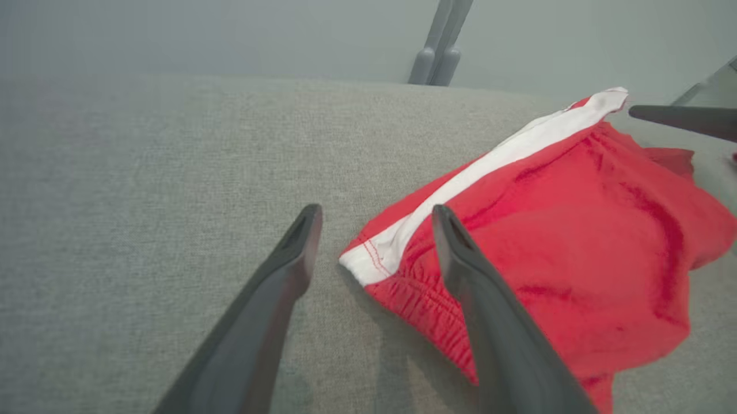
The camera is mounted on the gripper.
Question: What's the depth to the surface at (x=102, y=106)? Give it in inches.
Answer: The surface at (x=102, y=106) sits about 7.1 inches away.

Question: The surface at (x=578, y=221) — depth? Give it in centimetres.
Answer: Roughly 18.6 centimetres from the viewpoint.

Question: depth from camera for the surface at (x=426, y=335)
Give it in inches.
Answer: About 5.0 inches from the camera.

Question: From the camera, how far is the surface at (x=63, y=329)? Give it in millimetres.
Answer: The surface at (x=63, y=329) sits about 109 millimetres away.

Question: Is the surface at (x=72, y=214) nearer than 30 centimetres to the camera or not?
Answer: Yes

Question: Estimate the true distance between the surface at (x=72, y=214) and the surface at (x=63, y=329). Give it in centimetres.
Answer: Roughly 5.9 centimetres.

